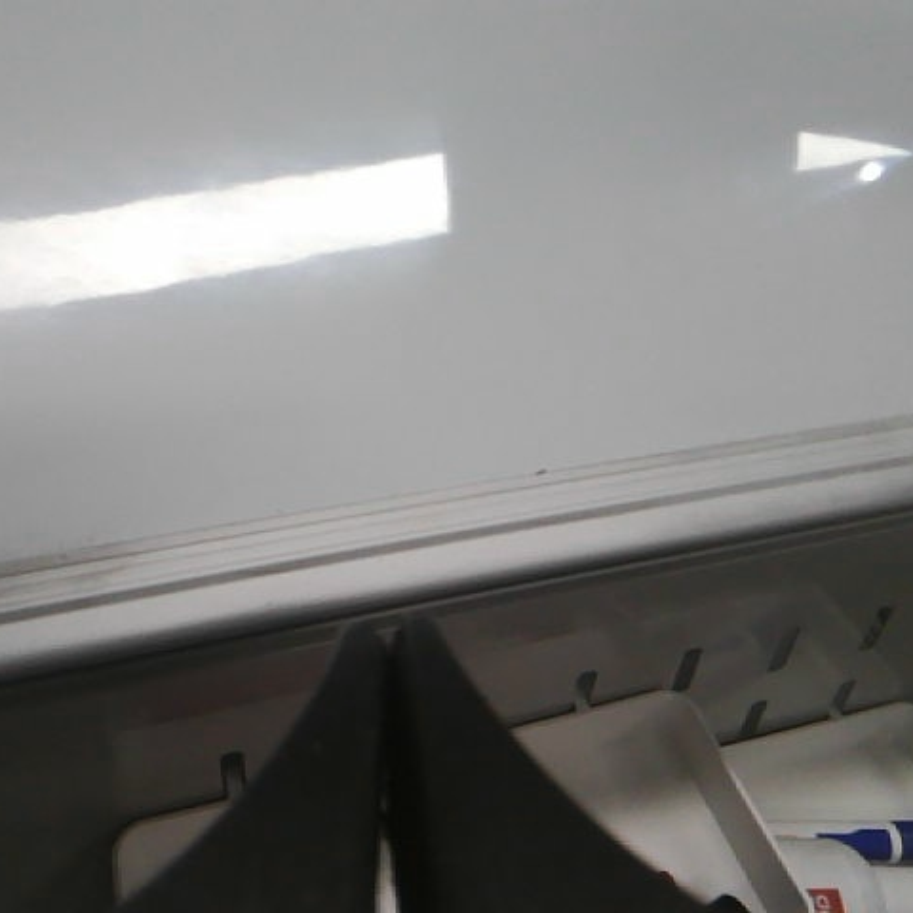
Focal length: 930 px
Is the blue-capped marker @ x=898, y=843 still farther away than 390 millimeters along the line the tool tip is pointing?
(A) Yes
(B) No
B
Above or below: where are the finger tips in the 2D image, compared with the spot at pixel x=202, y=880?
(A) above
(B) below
A
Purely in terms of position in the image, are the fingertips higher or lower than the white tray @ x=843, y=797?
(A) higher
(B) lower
A
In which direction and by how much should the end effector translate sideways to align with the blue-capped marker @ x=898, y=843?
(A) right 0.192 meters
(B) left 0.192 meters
A
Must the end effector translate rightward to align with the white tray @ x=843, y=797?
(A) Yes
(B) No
A
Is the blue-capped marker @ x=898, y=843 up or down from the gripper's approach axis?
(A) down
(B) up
A
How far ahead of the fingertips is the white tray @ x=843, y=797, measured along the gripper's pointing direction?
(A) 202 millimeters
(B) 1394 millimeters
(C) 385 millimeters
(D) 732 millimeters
A
